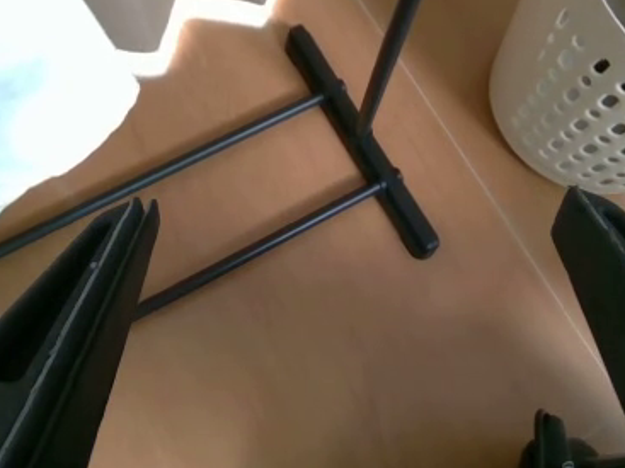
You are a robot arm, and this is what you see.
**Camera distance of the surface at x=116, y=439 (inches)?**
Approximately 28.2 inches.

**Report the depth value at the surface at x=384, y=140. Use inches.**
Close to 34.1 inches.

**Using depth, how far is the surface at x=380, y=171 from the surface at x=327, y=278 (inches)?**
About 6.8 inches apart.

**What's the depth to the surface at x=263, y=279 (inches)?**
Around 31.2 inches.

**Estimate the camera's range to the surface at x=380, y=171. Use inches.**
Looks like 32.0 inches.

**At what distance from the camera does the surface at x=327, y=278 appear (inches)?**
It's roughly 31.4 inches from the lens.

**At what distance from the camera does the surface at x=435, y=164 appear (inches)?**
About 33.8 inches.

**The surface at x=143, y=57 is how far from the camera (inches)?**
The surface at x=143, y=57 sits about 33.5 inches away.

